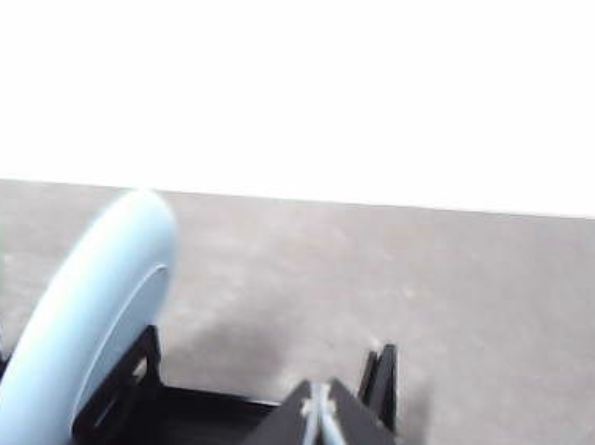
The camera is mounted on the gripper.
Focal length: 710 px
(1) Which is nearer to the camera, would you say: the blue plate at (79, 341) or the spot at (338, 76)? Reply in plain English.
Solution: Between the blue plate at (79, 341) and the spot at (338, 76), the lens is nearest to the blue plate at (79, 341).
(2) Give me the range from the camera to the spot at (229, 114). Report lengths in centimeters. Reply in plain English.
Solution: The z-distance from the camera to the spot at (229, 114) is 85.0 cm.
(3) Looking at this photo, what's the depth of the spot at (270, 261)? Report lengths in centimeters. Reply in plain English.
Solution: The depth of the spot at (270, 261) is 72.6 cm.
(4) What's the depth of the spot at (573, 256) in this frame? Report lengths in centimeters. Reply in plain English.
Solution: The z-distance from the camera to the spot at (573, 256) is 70.5 cm.
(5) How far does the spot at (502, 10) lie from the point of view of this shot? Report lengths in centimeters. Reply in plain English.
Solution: Along the camera's viewing axis, the spot at (502, 10) is 73.1 cm out.
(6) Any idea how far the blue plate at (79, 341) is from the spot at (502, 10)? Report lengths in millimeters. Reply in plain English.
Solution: Going straight from the blue plate at (79, 341) to the spot at (502, 10) covers 560 mm.
